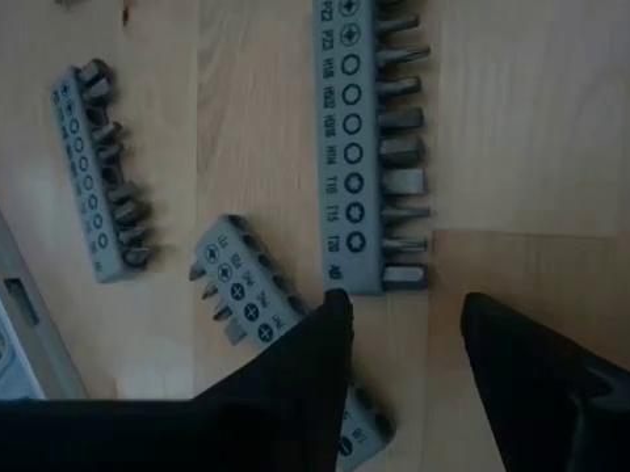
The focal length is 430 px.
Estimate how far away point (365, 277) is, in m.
0.116
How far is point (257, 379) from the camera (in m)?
0.064
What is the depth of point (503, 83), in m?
0.107
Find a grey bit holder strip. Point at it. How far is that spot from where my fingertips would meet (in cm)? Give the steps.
Where the fingertips would meet: pixel (407, 313), depth ≈ 11.0 cm
Grey bit holder strip: pixel (109, 209), depth ≈ 15.9 cm
Forward = object depth − fingertip depth = 15.9 − 11.0 = 4.9 cm
Right of the fingertips ≈ -10.7 cm
Down from the fingertips ≈ -3.1 cm
Straight-line distance = √(forward² + right² + down²) = √(4.9² + (-10.7)² + (-3.1)²) = 12.2 cm
